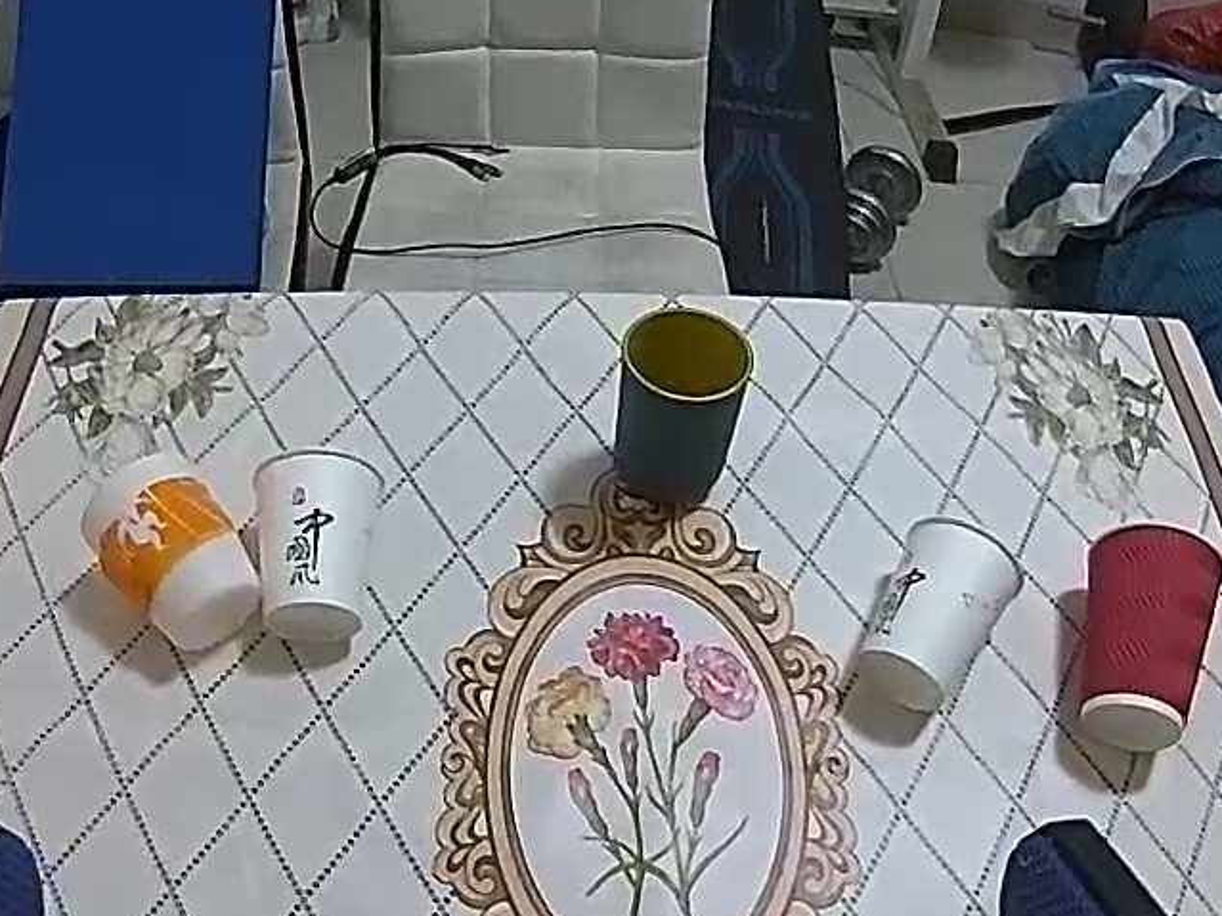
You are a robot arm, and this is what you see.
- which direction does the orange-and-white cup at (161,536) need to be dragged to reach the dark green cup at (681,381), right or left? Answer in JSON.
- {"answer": "right"}
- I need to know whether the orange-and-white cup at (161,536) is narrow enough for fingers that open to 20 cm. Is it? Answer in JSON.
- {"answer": true}
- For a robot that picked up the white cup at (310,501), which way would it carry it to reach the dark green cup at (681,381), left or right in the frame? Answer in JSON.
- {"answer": "right"}
